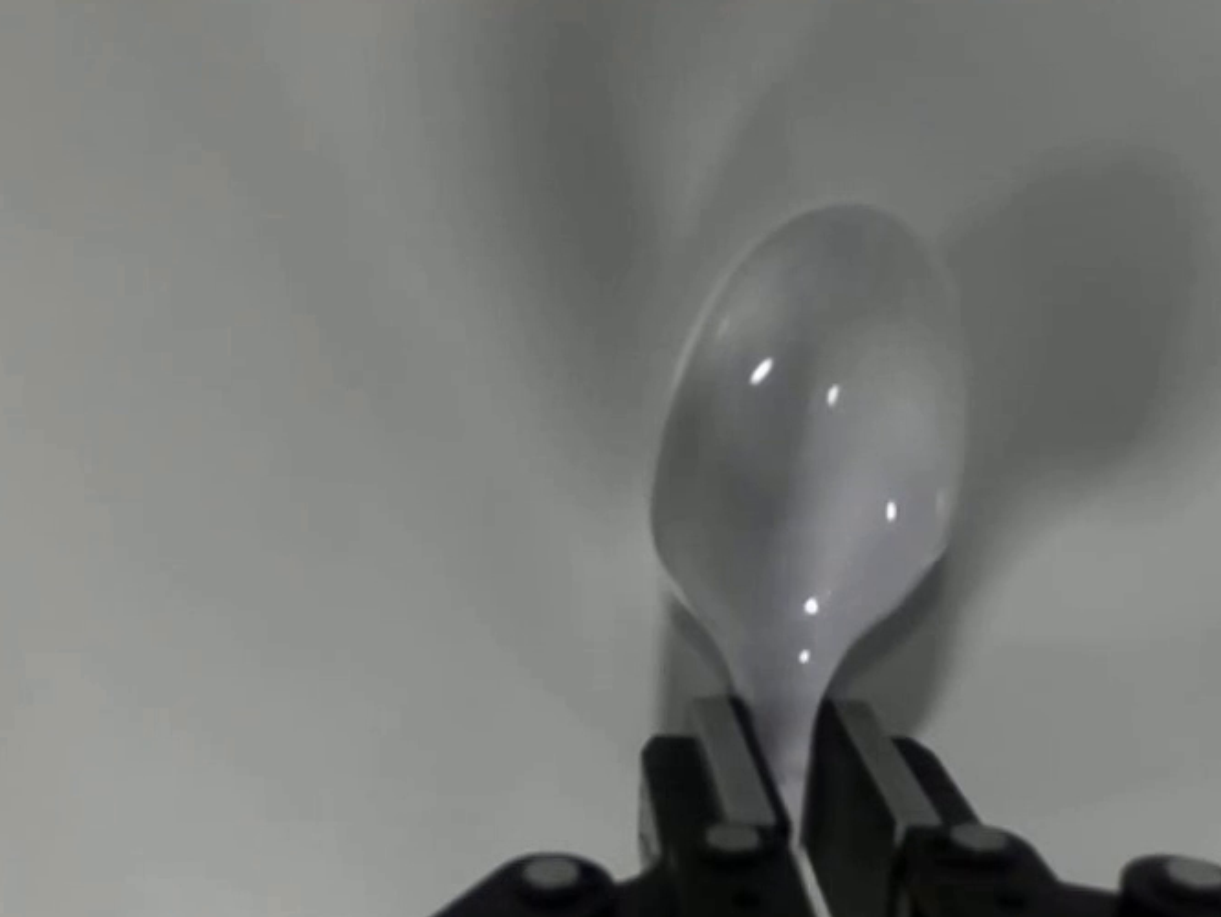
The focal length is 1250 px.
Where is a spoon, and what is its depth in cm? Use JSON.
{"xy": [811, 444], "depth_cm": 15.8}
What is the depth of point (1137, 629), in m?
0.167
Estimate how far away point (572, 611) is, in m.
0.164
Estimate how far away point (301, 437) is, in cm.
15.6
